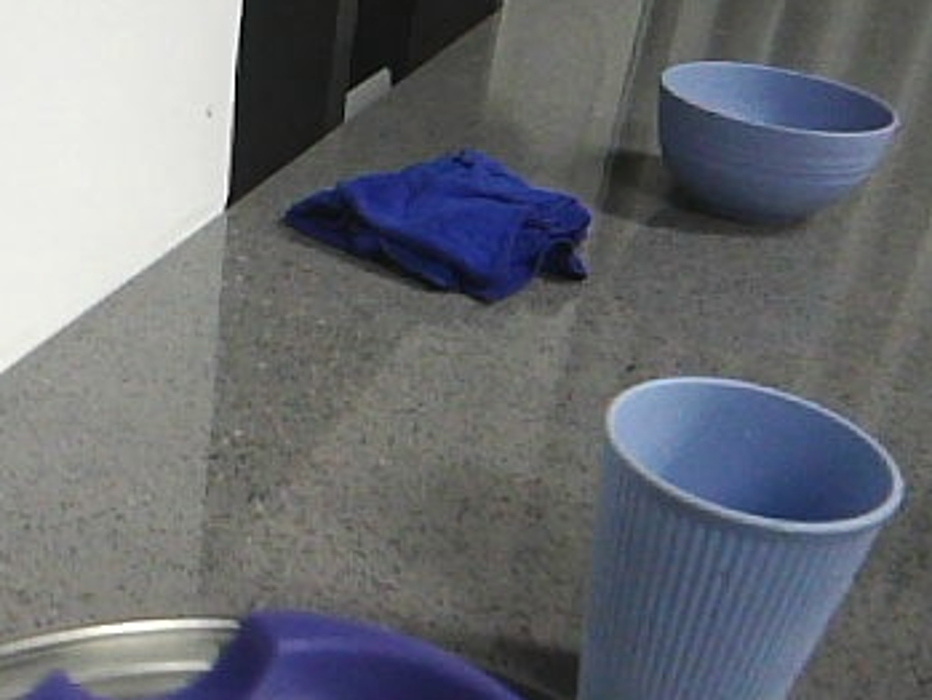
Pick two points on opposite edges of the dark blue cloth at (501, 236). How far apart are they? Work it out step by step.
Real span ≈ 13.9 cm
Edges: (356, 178), (584, 270)
Apparent span = √((584 − 356)² + (270 − 178)²) = 246 px
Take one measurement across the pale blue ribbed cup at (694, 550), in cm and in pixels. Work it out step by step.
Real span ≈ 7.2 cm
Edges: (601, 495), (824, 626)
Apparent span = √((824 − 601)² + (626 − 495)²) = 259 px
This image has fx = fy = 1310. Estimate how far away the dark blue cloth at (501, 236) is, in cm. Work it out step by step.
Depth = focal length × real span ÷ apparent span = 1310 × 13.9 ÷ 246 = 74.0 cm
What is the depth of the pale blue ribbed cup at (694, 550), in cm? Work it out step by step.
Depth = focal length × real span ÷ apparent span = 1310 × 7.2 ÷ 259 = 36.4 cm
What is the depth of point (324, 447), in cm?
56.8
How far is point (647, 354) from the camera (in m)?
0.679
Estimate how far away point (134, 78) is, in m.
0.637
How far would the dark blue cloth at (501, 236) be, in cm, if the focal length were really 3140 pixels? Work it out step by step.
Depth = focal length × real span ÷ apparent span = 3140 × 13.9 ÷ 246 = 177.4 cm
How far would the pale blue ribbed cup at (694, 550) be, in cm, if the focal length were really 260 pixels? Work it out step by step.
Depth = focal length × real span ÷ apparent span = 260 × 7.2 ÷ 259 = 7.2 cm
